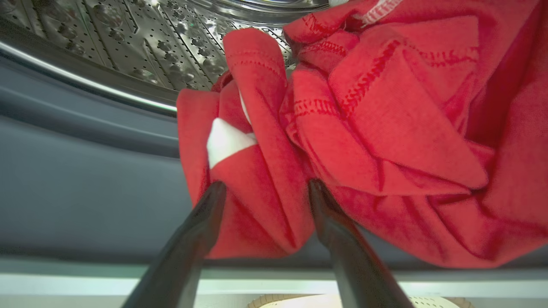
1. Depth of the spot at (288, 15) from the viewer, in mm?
312mm
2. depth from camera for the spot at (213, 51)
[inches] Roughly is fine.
11in
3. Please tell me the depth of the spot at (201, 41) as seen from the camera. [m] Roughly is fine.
0.27m
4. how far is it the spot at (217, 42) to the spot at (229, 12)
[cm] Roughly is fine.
7cm
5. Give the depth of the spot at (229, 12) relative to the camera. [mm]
306mm
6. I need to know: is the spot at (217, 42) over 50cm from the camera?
no
